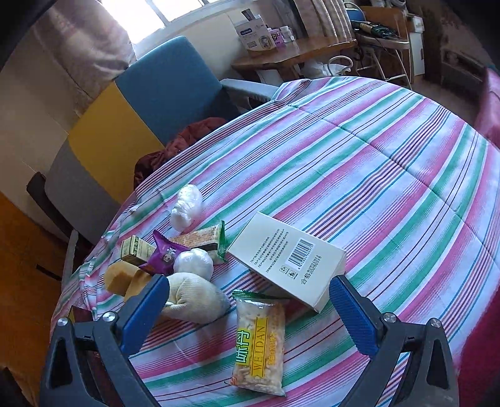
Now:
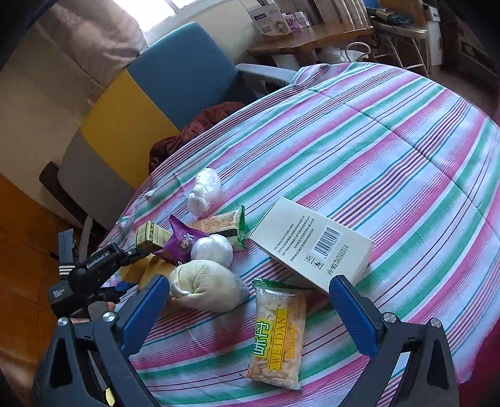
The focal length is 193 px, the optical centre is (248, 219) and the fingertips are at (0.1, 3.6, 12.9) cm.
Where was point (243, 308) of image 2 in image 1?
[225, 319]
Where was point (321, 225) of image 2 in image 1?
[295, 237]
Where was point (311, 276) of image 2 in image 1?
[286, 286]
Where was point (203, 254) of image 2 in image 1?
[185, 267]
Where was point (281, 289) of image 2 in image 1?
[260, 299]
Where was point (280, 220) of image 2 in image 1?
[256, 234]
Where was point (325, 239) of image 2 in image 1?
[299, 251]
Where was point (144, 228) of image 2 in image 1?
[129, 242]
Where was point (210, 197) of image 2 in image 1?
[192, 212]
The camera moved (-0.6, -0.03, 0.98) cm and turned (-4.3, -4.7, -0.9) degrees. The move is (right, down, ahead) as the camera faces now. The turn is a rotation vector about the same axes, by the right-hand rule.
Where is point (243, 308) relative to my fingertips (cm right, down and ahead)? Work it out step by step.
In image 1: (225, 319)
Lens distortion: too large to triangulate
Depth by eye ~ 19.4 cm
Right of the camera ~ -0.5 cm
Down from the camera ~ 9.7 cm
Offset = (right, down, depth) - fingertips = (-0.5, 9.7, 19.4) - (0.1, 3.6, 12.9) = (-0.6, 6.1, 6.5) cm
Between the fingers? no
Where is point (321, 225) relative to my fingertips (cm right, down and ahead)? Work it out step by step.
In image 1: (295, 237)
Lens distortion: small
Without the rotation = (295, 237) rotated by (4.3, 4.7, 0.9) degrees = (312, 224)
Parallax in x = 312 - 321 = -9 px, too small to triangulate
Depth by eye ~ 14.5 cm
Right of the camera ~ 5.8 cm
Down from the camera ~ 0.5 cm
Offset = (right, down, depth) - fingertips = (5.8, 0.5, 14.5) - (0.1, 3.6, 12.9) = (5.7, -3.1, 1.6) cm
Between the fingers? no
